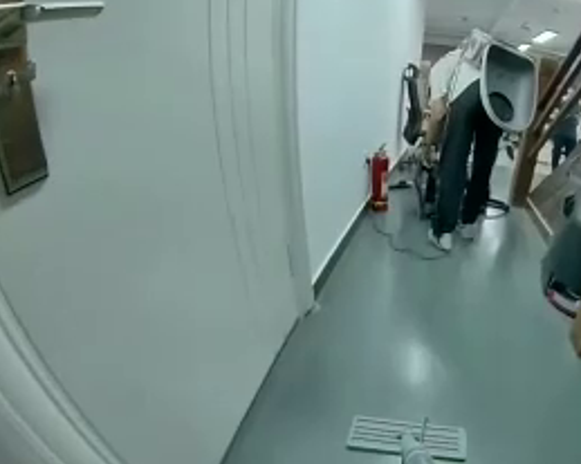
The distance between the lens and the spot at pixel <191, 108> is 93.8 cm.
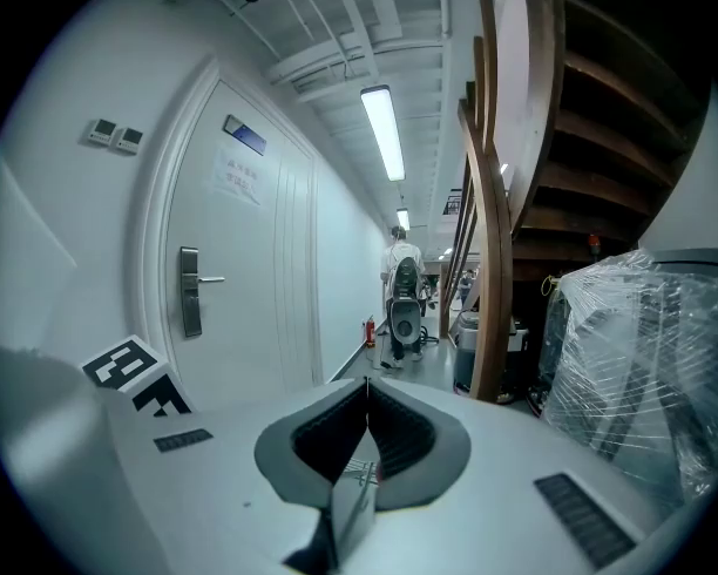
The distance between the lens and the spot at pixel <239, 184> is 82.4 cm.
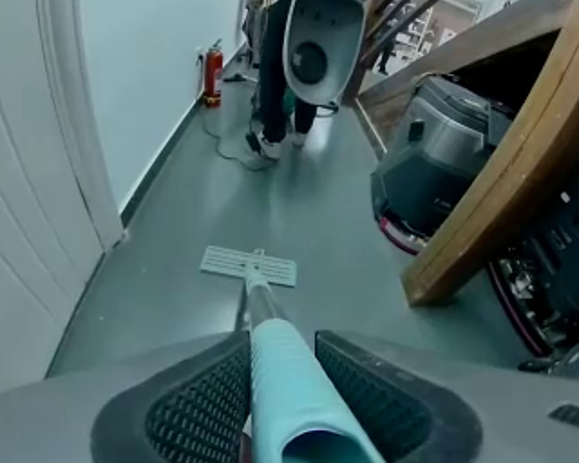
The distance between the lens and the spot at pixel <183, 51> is 144.8 cm.
